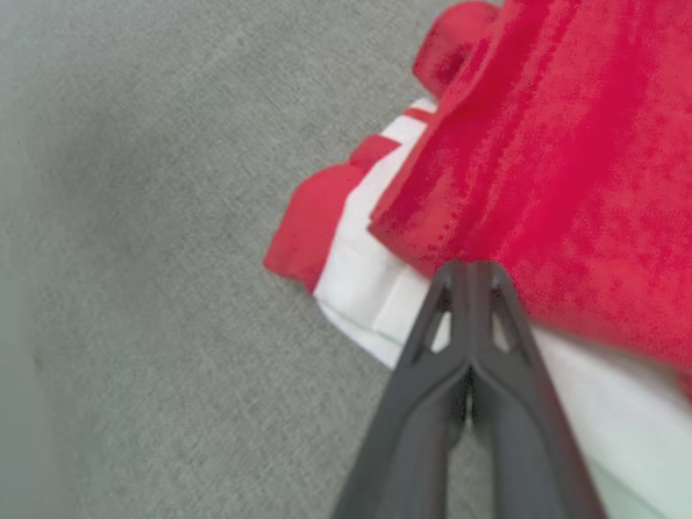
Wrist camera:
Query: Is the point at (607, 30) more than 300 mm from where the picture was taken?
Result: No.
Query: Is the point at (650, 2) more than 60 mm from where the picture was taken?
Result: Yes.
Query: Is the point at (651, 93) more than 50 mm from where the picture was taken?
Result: Yes.
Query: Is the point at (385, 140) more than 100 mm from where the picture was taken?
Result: Yes.
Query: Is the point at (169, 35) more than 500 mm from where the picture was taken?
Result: No.
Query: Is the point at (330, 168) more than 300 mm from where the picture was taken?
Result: No.
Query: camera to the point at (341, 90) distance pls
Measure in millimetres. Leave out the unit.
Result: 167
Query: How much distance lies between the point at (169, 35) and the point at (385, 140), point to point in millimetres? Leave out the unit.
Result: 105
